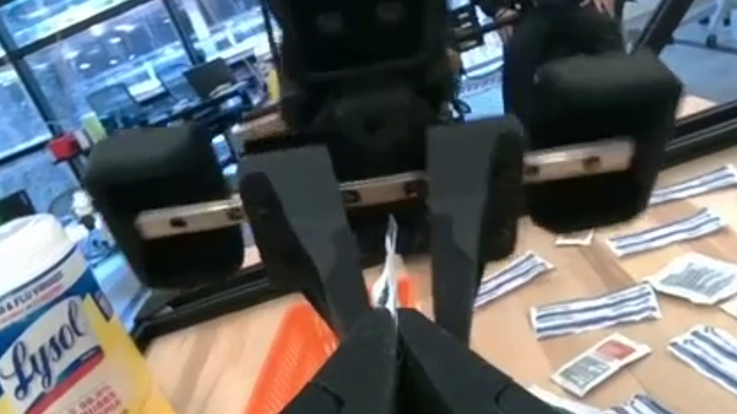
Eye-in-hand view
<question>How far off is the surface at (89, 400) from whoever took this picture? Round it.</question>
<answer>Approximately 39 centimetres.</answer>
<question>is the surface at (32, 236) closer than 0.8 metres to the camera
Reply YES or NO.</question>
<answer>YES.</answer>
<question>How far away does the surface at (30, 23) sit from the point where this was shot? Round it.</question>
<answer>Approximately 446 centimetres.</answer>
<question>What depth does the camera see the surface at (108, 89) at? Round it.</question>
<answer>Approximately 460 centimetres.</answer>
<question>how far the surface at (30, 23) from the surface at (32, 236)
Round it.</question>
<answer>Approximately 496 centimetres.</answer>
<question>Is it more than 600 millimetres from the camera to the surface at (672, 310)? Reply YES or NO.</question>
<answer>NO.</answer>
